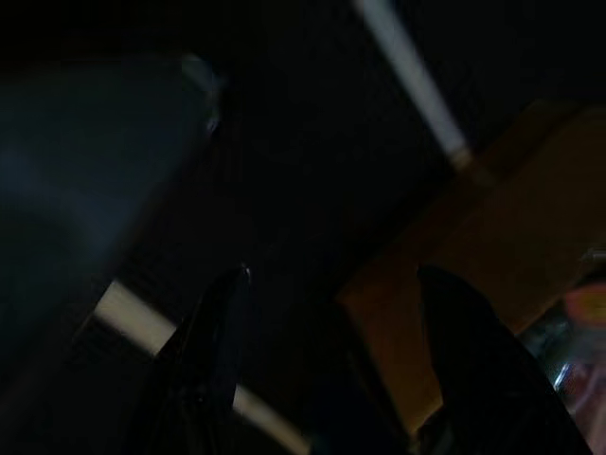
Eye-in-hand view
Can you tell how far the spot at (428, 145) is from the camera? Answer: around 650 mm
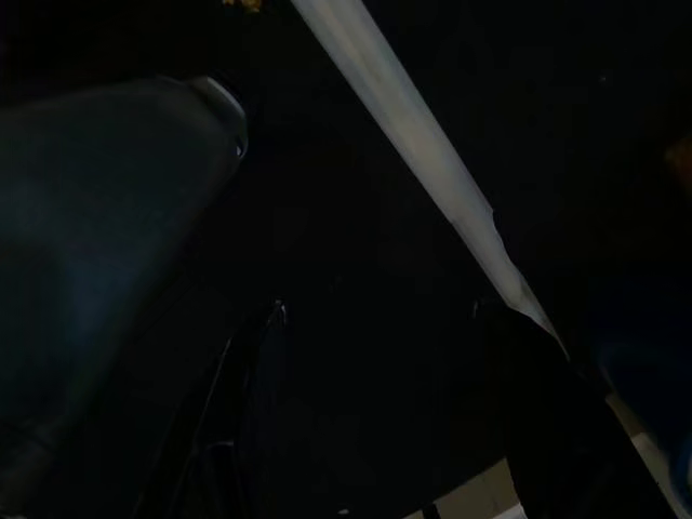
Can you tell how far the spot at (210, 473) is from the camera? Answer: around 65 mm
